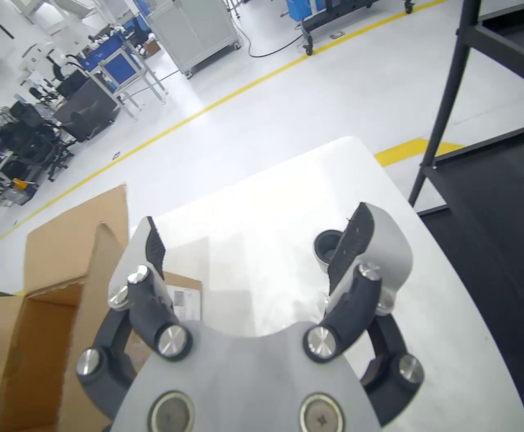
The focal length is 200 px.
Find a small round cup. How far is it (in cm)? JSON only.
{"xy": [326, 246], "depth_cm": 26.1}
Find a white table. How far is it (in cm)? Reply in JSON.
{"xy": [266, 192], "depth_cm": 42.8}
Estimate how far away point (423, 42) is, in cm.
134.9
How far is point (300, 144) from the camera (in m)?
1.39
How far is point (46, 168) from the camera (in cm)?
349.7
